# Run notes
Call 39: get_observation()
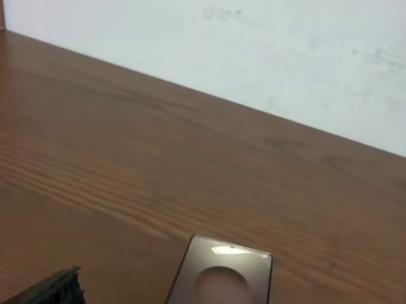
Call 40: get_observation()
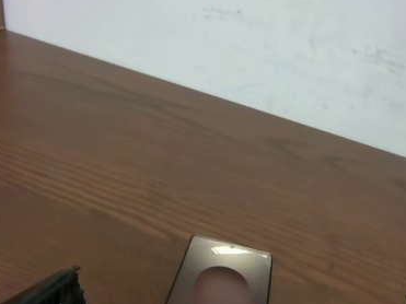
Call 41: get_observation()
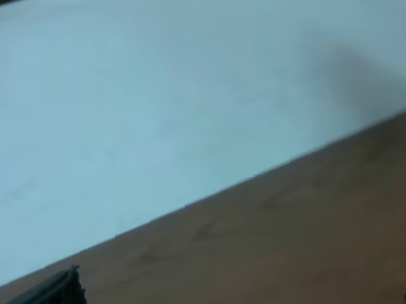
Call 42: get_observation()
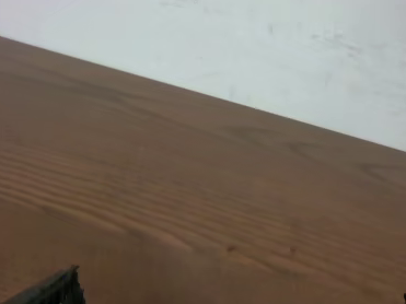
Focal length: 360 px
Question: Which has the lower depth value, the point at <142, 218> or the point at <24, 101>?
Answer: the point at <142, 218>

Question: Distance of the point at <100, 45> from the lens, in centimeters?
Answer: approx. 61.6 centimetres

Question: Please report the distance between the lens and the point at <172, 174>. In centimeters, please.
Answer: approx. 40.8 centimetres

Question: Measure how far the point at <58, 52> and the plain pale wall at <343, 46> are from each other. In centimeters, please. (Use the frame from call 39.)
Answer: approx. 47.0 centimetres

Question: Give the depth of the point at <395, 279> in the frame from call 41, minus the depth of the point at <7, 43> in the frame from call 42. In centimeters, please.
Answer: -28.6 centimetres

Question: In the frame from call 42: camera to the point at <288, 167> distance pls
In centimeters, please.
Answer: approx. 46.6 centimetres

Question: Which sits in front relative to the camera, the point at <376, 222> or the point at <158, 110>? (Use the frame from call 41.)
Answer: the point at <376, 222>

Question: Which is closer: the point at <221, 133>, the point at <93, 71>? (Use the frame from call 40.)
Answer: the point at <221, 133>

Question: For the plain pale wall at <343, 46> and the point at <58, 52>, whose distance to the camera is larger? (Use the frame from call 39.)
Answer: the point at <58, 52>

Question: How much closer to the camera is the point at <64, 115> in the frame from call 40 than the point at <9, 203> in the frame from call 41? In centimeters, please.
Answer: 10.5 centimetres

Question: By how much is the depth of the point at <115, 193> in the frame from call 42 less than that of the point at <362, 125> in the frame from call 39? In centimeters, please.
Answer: 21.1 centimetres

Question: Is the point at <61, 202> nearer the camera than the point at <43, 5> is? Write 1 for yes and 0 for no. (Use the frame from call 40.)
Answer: 1

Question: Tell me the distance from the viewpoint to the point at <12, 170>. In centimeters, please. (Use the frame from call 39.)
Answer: approx. 37.2 centimetres

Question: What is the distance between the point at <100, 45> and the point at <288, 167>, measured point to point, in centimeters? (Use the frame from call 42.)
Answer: approx. 37.1 centimetres

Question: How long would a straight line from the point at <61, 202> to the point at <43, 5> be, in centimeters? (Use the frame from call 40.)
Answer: approx. 42.8 centimetres

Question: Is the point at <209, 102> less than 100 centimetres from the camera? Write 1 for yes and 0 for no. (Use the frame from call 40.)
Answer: 1

